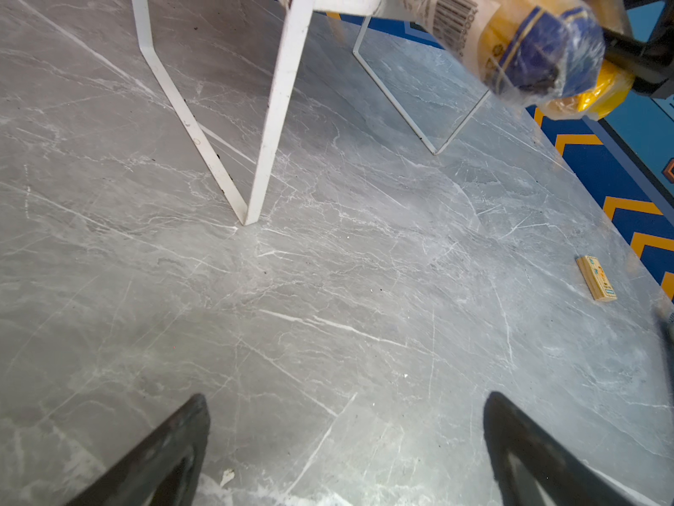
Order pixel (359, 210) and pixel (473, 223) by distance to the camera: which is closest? pixel (359, 210)
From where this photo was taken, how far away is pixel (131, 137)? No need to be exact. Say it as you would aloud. twenty-three centimetres
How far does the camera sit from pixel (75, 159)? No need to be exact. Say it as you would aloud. twenty-one centimetres
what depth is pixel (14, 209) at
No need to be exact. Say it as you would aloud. eighteen centimetres
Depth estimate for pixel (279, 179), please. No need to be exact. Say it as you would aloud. twenty-seven centimetres
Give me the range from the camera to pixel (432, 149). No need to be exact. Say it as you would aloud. thirty-nine centimetres
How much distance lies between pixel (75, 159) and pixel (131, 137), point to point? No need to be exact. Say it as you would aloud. four centimetres
